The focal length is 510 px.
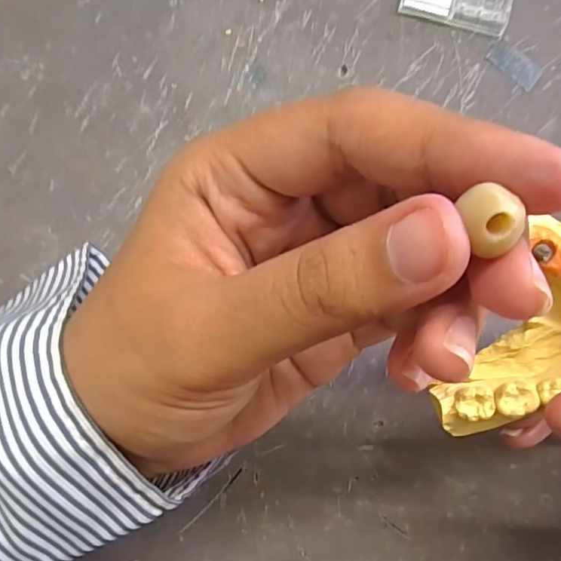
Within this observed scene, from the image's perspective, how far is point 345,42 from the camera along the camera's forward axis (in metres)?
0.226

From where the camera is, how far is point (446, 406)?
135 millimetres

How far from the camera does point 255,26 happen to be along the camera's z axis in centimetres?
22.9

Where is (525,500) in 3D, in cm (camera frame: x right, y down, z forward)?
(10.2, 9.2, 19.4)

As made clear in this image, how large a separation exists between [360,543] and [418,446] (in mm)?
46

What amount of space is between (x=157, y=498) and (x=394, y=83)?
7.20 inches

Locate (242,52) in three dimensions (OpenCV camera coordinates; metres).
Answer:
(-0.013, -0.089, 0.227)

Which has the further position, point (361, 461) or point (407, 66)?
point (407, 66)

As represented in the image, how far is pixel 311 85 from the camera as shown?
0.224 m

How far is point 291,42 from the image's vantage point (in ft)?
0.746

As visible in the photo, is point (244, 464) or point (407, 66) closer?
point (244, 464)

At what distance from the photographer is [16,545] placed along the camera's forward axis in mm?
136

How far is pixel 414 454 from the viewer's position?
7.88 inches

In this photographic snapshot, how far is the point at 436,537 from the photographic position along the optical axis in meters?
0.195

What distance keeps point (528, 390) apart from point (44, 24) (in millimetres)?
229

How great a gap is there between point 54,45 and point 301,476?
0.201 metres

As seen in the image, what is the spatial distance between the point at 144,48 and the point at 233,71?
37 mm

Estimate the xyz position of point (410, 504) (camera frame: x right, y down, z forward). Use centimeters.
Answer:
(5.5, 9.3, 19.7)

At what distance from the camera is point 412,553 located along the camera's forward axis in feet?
0.636
